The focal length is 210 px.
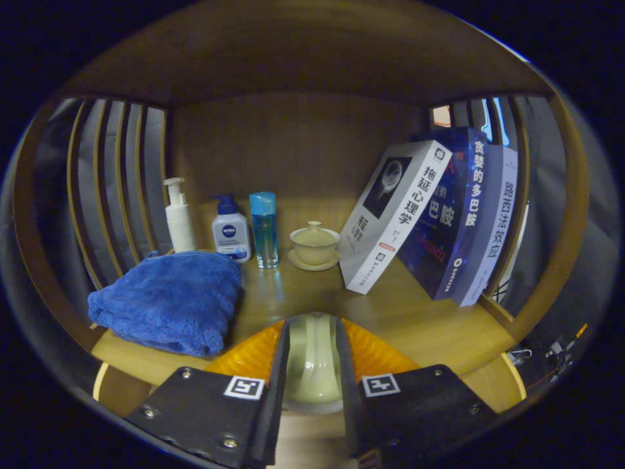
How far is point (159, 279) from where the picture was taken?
0.657 ft

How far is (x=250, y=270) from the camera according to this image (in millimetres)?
347

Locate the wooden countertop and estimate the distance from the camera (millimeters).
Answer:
(414,319), 222 millimeters

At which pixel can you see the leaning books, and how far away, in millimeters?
(433, 221), 265 millimeters

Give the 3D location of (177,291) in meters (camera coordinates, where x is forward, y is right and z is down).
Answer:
(0.186, -0.144, 0.068)

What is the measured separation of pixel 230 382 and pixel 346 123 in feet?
1.403

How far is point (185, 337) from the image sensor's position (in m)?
0.141

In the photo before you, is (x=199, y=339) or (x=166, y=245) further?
(x=166, y=245)

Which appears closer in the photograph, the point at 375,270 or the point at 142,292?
the point at 142,292

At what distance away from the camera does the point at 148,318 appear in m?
0.140

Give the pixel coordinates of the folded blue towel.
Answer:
(169, 299)

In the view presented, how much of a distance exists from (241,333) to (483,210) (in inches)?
12.88

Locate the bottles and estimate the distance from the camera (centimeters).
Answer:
(230, 231), 34.1 centimeters

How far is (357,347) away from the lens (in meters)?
0.101

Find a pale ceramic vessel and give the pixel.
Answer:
(313, 357)

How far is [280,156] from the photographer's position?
0.364 metres

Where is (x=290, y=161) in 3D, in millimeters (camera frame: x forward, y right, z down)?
(370, -40, -153)

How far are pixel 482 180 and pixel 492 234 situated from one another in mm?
74

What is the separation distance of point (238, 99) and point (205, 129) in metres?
0.092

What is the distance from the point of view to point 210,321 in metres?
0.165

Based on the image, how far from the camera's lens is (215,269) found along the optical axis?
0.239 metres

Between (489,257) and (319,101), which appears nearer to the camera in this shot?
(489,257)
